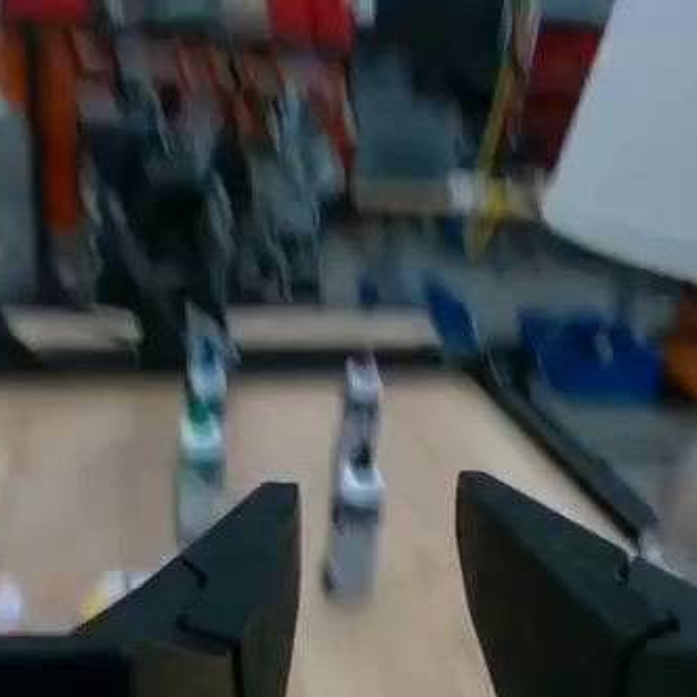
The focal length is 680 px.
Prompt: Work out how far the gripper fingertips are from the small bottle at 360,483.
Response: I'd put it at 12.8 in.

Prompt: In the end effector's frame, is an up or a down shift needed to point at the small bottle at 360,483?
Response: Go down.

